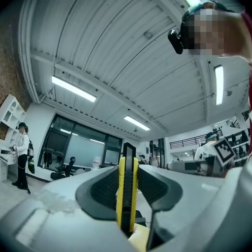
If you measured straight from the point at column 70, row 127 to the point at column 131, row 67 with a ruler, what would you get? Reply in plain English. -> The point at column 70, row 127 and the point at column 131, row 67 sit about 3.15 metres from each other.
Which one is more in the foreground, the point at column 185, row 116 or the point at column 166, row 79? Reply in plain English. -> Between the point at column 166, row 79 and the point at column 185, row 116, the nearer to the camera turns out to be the point at column 166, row 79.
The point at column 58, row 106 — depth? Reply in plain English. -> The camera's distance to the point at column 58, row 106 comes out to 2.27 metres.
